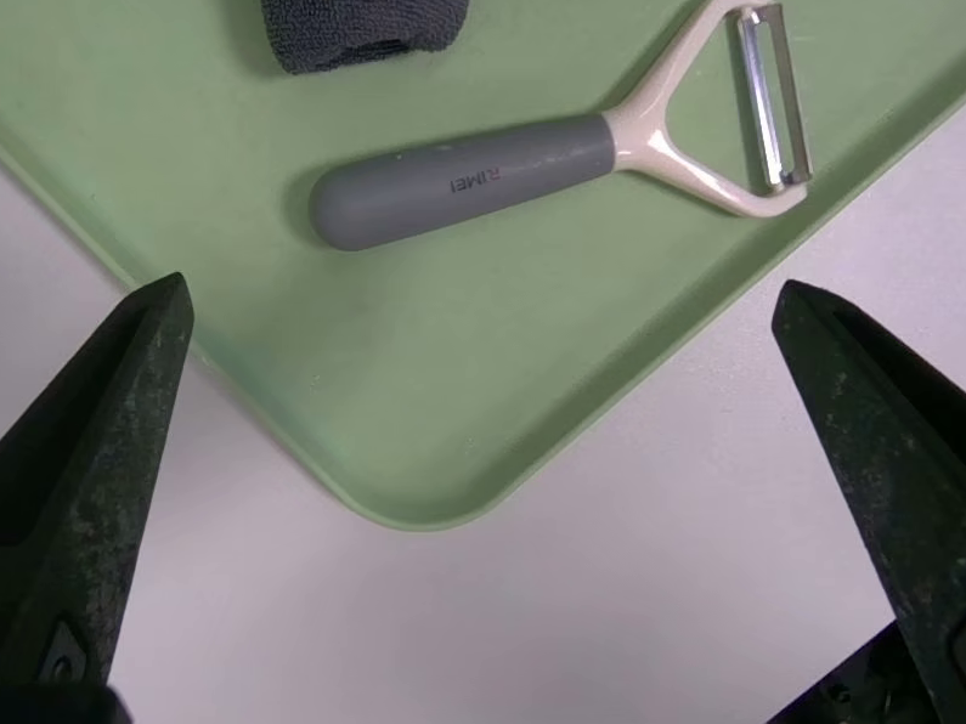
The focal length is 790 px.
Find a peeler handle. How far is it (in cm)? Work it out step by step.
Position in the image: (434, 185)
Endpoints: (311, 218), (611, 137)
Span in pixels = √((611 − 311)² + (218 − 137)²) = 311 px
True span ≈ 8.5 cm
Distance = focal length × true span ÷ span in pixels = 790 × 8.5 ÷ 311 = 21.6 cm
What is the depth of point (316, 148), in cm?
22.5
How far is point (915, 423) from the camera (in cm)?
8.9
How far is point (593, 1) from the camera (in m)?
0.22
